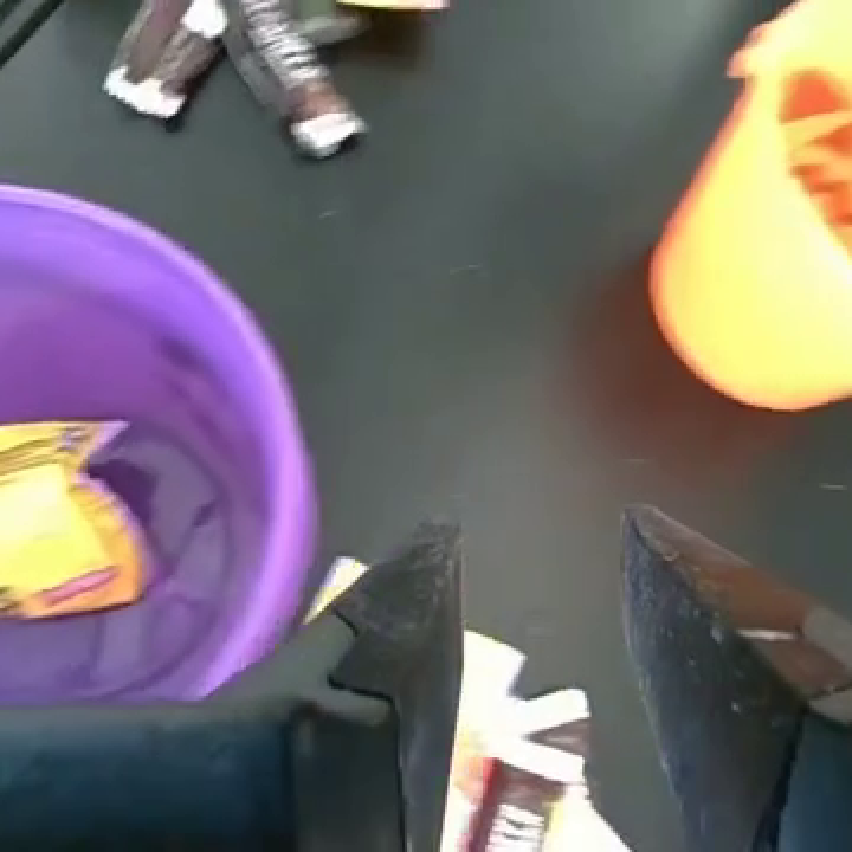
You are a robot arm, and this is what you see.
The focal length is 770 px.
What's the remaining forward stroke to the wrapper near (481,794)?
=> 10.2 centimeters
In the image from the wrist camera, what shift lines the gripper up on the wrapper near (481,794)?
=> left 0.5 centimeters, then down 15.2 centimeters
